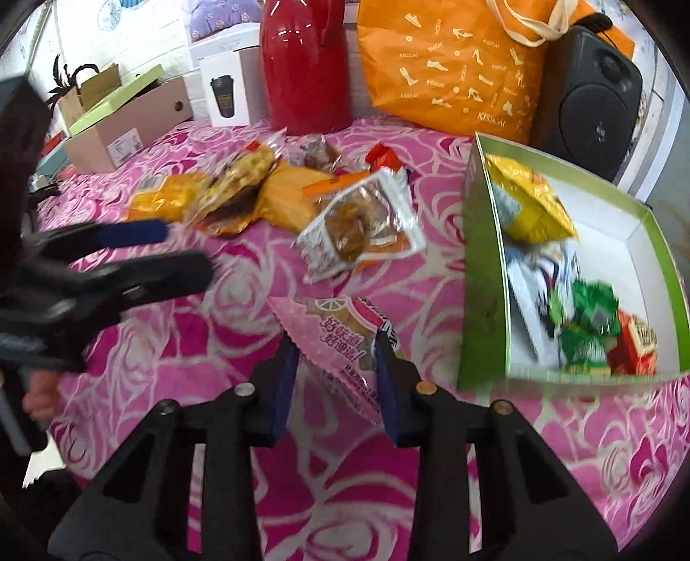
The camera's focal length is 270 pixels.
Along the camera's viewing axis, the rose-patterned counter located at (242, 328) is 18cm out.
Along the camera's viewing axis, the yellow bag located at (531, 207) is 14cm out.
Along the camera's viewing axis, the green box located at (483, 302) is 14cm out.
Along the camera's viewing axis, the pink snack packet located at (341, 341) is 11cm out.
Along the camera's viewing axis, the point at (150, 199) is 23cm out.
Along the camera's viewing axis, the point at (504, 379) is 10cm out.
